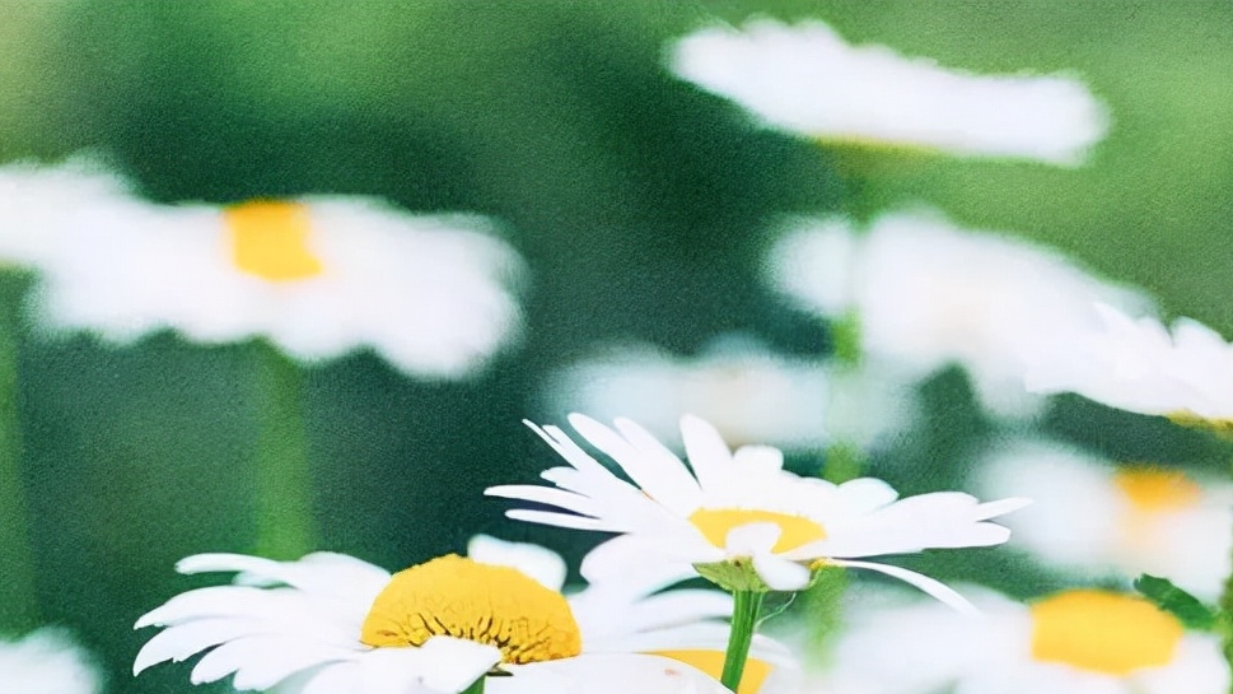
The camera's distance to the flower head near [737, 512] comes out to 8.2 inches.
The direct distance between the yellow pollen disc near [473, 610] and the out-of-focus daisy near [443, 639] works out to 0.4 inches.
In camera coordinates, the out-of-focus daisy near [443, 639] has a depth of 7.9 inches.
Seen from the camera, the yellow pollen disc near [473, 610] lies at a depth of 8.2 inches.
